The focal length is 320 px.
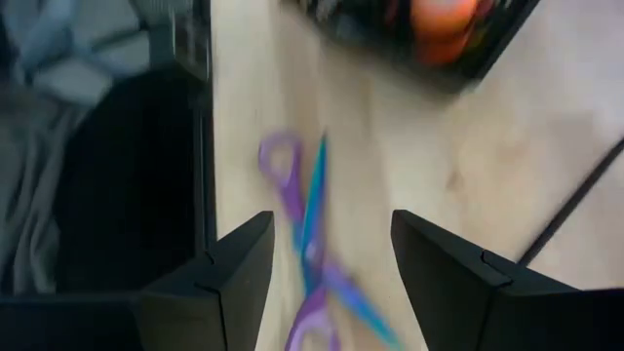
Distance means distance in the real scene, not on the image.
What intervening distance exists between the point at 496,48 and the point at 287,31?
18.0cm

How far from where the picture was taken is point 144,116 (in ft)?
1.766

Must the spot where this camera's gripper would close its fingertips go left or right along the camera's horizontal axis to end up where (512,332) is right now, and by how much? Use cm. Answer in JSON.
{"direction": "right", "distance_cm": 2.4}

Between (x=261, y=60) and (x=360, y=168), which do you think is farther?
(x=261, y=60)

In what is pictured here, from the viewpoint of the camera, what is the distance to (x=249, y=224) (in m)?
0.093

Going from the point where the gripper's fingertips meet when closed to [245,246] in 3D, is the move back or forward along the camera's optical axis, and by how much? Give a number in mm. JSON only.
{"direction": "back", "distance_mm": 31}

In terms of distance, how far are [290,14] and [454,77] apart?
0.570 feet

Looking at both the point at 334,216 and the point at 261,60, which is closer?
the point at 334,216

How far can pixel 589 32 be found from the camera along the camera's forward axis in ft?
0.704

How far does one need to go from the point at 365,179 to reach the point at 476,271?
0.562ft

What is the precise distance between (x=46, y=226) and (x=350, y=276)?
1.650 ft

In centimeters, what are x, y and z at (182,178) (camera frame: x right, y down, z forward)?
(-12.2, 0.4, 30.1)

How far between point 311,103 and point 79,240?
454 mm

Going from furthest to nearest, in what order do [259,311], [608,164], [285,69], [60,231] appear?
[60,231], [285,69], [608,164], [259,311]

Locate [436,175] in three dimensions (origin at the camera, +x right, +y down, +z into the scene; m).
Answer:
(0.087, 0.001, 0.221)

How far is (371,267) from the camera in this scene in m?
0.218

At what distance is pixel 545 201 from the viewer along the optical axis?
197mm

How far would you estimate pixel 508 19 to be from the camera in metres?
0.182

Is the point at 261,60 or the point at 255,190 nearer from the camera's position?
the point at 255,190

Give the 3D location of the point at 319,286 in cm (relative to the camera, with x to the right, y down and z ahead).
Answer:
(0.6, 7.9, 22.5)

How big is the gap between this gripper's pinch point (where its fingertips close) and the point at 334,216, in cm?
12.6

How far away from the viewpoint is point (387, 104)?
24.4 cm

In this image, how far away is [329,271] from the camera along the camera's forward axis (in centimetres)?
22.6

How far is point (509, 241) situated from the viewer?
0.649 feet

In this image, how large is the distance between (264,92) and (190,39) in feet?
0.256

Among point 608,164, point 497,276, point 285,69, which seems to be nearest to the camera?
point 497,276

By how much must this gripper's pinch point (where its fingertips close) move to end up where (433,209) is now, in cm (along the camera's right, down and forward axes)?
(7.3, 0.5, 10.7)
